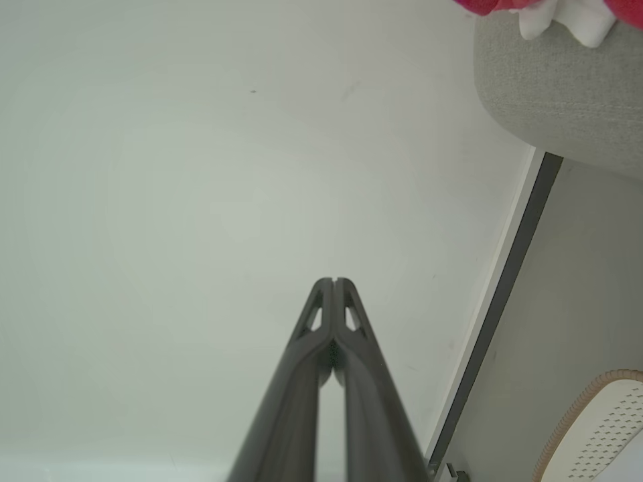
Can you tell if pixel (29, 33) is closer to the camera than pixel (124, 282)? Yep
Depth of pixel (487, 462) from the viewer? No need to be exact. 748 mm
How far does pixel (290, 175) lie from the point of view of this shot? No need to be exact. 627 mm
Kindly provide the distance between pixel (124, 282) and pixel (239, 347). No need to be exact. 290 mm
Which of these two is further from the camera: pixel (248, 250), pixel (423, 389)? Pixel (423, 389)
